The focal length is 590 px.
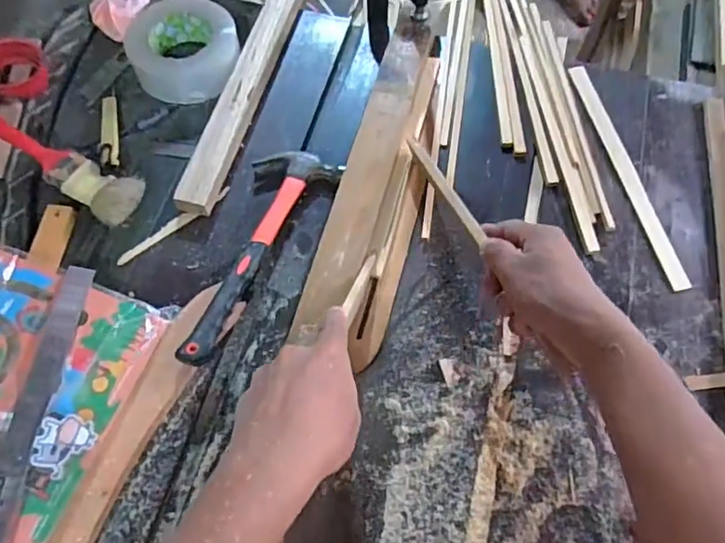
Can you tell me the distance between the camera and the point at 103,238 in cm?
63.2

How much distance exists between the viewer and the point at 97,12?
2.505 ft

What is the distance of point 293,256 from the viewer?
0.629 m

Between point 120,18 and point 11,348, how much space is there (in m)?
0.449

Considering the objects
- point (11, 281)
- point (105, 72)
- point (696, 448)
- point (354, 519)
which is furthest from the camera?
point (105, 72)

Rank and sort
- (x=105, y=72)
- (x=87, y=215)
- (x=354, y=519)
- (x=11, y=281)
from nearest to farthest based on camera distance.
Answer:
(x=354, y=519) < (x=11, y=281) < (x=87, y=215) < (x=105, y=72)

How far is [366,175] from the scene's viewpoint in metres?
0.628

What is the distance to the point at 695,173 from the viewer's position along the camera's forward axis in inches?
26.65

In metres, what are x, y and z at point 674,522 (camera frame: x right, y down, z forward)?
(0.179, 0.144, 0.339)

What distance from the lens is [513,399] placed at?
56.2 cm

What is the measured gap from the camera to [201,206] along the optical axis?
0.634 metres

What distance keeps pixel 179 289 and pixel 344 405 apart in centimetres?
29.0

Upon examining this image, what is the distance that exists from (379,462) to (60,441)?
27.8 centimetres

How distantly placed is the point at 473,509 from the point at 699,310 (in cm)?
31.0

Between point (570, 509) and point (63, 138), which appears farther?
point (63, 138)

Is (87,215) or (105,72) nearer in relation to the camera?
(87,215)

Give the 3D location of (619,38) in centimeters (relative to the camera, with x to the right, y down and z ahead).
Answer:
(65.6, -59.4, 150.4)

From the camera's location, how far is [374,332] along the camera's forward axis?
23.32 inches

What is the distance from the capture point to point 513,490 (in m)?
0.526

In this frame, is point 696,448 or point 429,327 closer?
point 696,448

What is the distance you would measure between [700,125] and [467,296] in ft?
1.250

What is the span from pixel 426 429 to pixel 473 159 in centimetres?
31.6

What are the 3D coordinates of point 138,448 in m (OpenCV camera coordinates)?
(-0.203, 0.161, 0.536)
